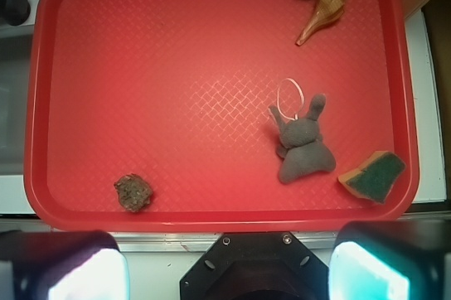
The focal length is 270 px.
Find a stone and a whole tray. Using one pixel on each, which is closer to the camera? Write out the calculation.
Stone: pixel (133, 191), depth ≈ 26.1 cm
Whole tray: pixel (93, 45), depth ≈ 30.1 cm
Comparison: 26.1 < 30.1
Answer: stone
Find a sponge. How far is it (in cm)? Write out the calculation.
Pixel: (372, 176)
Edge pixels: (357, 196), (385, 150)
Apparent size = √((385 - 357)² + (196 - 150)²) = 54 px
True size ≈ 5.2 cm
Distance = focal length × true size / apparent size = 270 × 5.2 / 54 = 26.0 cm
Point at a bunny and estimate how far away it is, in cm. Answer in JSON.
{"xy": [301, 142], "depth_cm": 24.5}
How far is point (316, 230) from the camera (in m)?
0.27
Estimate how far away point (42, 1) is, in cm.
29.6
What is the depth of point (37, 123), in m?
0.28
